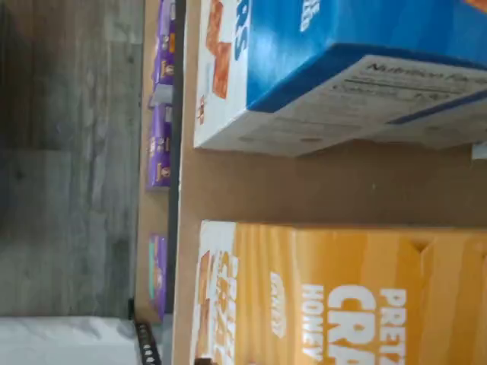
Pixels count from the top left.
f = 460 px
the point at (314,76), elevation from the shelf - 0.184m
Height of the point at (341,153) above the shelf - 0.000m
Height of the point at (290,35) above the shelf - 0.179m
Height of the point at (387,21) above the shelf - 0.213m
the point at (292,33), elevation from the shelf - 0.180m
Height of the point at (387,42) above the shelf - 0.213m
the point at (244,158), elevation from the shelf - 0.000m
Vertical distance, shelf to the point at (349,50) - 0.207m
